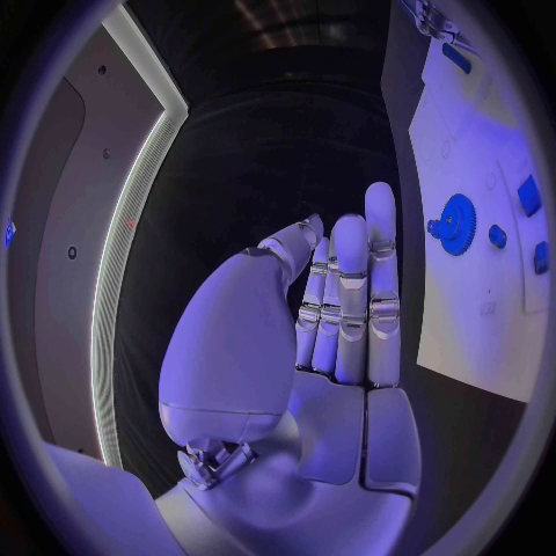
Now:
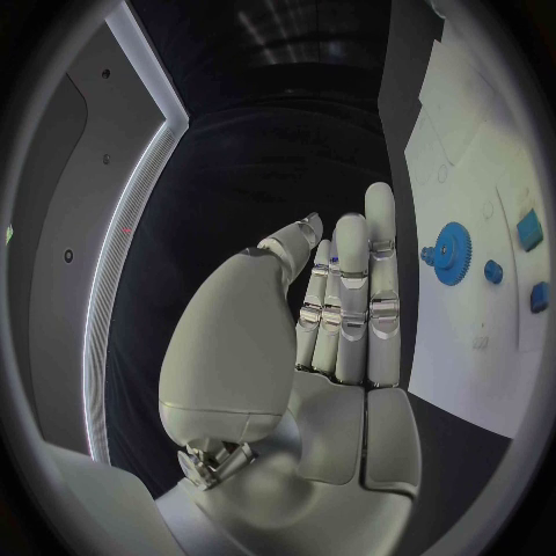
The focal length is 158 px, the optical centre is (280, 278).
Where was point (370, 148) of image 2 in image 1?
[373, 130]
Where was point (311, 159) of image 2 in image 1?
[313, 141]
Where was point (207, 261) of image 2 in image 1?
[212, 247]
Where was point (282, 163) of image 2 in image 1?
[284, 147]
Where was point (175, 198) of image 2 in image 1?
[177, 187]
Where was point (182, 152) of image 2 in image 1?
[182, 141]
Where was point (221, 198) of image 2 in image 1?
[224, 184]
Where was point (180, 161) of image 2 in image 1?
[180, 151]
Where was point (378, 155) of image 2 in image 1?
[381, 137]
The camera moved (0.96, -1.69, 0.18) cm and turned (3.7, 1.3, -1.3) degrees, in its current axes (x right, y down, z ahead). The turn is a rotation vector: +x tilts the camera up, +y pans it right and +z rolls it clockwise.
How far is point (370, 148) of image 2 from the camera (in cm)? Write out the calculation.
In image 1: (373, 130)
Lens distortion: too large to triangulate
Depth ≈ 69.9 cm
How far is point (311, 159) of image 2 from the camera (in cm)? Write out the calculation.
In image 1: (313, 141)
Lens distortion: too large to triangulate
Depth ≈ 75.8 cm
